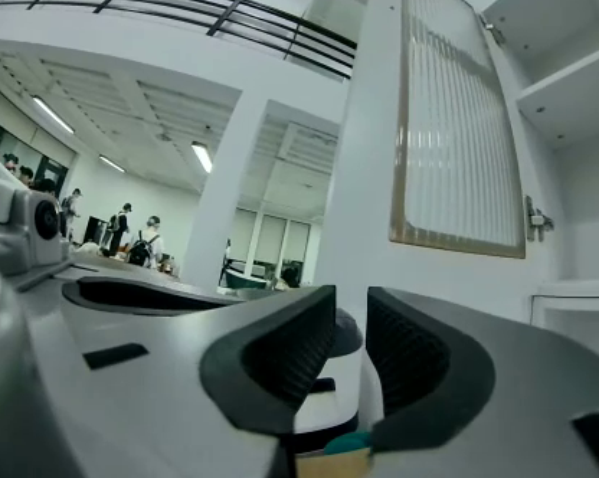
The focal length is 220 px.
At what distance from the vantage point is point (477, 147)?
0.17m

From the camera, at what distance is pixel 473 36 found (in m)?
0.19

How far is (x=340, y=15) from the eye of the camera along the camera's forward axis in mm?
2090

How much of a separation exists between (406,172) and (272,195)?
4.46m

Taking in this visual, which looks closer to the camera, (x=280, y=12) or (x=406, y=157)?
(x=406, y=157)

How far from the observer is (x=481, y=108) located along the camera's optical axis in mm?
181

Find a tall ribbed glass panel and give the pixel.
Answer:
(452, 134)

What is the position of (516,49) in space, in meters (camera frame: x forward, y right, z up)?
(0.252, 0.566, 0.488)

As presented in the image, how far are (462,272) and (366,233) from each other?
0.11 m

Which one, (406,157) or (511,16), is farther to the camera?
(511,16)

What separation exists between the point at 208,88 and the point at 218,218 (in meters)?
1.09

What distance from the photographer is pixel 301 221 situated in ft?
18.81

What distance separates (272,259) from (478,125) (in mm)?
5917

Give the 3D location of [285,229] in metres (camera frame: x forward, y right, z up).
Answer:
(5.950, -0.367, 0.244)

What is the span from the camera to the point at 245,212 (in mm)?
5775

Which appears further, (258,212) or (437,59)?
(258,212)

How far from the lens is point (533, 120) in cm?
21.5

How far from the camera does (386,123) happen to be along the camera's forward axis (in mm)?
147
